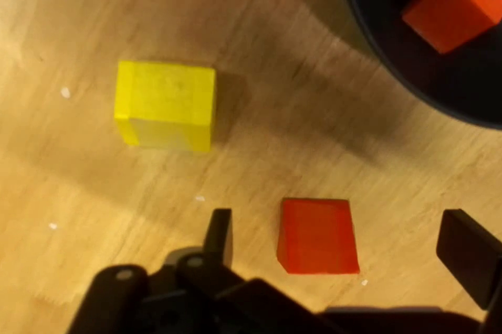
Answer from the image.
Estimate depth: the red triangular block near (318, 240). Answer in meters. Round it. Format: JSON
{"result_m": 0.21}

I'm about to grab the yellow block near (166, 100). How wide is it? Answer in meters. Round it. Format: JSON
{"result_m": 0.04}

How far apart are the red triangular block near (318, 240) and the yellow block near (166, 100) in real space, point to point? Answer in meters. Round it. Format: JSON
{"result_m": 0.11}

